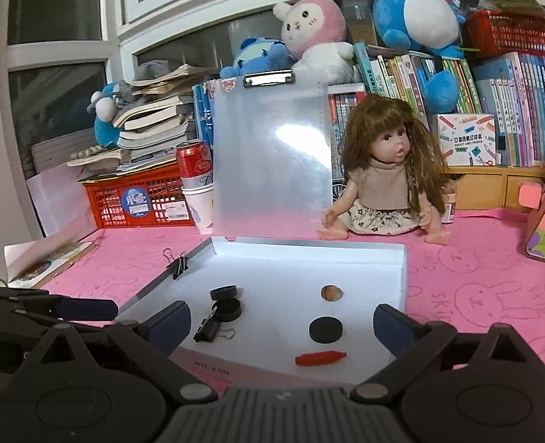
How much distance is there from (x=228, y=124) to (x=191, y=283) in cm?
31.7

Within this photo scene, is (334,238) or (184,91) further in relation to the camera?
(184,91)

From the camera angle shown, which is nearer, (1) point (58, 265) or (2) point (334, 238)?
(2) point (334, 238)

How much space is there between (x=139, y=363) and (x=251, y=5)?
83.8 cm

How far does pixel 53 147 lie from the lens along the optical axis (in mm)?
642

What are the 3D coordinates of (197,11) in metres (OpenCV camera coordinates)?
(-0.218, -0.598, 0.691)

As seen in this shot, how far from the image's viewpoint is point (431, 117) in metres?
0.477

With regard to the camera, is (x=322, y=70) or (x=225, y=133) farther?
(x=225, y=133)

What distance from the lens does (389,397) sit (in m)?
0.052

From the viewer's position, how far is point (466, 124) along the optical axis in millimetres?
443

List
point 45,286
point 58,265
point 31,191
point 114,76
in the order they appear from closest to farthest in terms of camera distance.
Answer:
point 45,286 → point 58,265 → point 31,191 → point 114,76

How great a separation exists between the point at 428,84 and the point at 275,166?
32.7 centimetres

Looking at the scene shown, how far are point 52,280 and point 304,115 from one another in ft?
1.957

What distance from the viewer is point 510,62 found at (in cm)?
37.4

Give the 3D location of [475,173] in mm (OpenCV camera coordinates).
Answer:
(370, -91, 458)

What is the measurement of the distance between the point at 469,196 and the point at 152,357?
22.64 inches

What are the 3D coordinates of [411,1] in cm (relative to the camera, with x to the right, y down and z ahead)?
(25.9, -42.4, 41.7)

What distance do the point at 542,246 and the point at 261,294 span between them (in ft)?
1.313

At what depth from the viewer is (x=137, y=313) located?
33.0 cm

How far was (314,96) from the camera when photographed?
52.1cm

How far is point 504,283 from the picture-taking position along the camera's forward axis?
0.939 feet

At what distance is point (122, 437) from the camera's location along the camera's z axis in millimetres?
38

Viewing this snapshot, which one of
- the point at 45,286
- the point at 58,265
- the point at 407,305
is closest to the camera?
the point at 407,305
